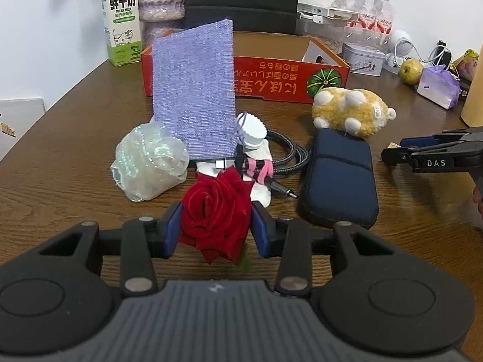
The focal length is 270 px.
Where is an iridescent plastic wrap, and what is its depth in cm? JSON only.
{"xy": [148, 161], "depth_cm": 20.5}
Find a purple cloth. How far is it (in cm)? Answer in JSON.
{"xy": [196, 94], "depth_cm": 25.6}
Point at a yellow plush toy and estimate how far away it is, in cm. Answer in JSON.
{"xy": [350, 112], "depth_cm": 25.9}
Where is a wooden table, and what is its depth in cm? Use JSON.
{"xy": [52, 161], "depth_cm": 27.2}
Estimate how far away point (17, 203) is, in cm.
21.2
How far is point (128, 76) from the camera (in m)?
0.500
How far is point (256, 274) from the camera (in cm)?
17.1
